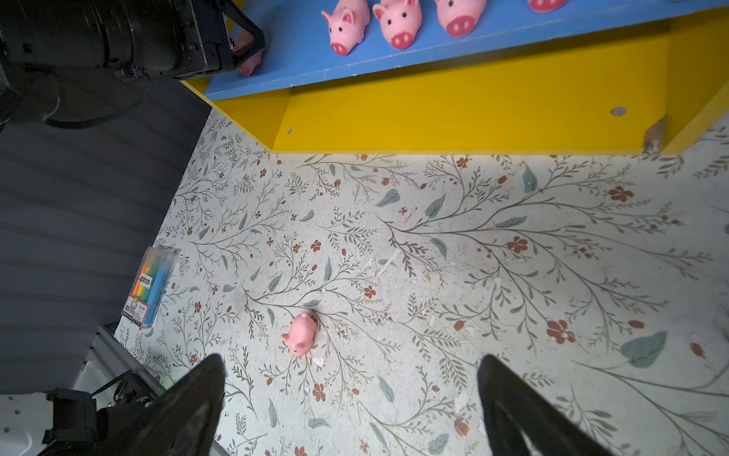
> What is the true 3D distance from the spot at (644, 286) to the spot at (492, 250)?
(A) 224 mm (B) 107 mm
(B) 107 mm
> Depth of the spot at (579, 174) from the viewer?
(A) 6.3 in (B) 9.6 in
(B) 9.6 in
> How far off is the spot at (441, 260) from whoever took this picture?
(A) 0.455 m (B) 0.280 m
(B) 0.280 m
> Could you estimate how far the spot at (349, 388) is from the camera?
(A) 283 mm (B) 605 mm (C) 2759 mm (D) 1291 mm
(A) 283 mm
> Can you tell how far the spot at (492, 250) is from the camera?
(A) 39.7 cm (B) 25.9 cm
(B) 25.9 cm
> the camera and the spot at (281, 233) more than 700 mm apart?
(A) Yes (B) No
(B) No
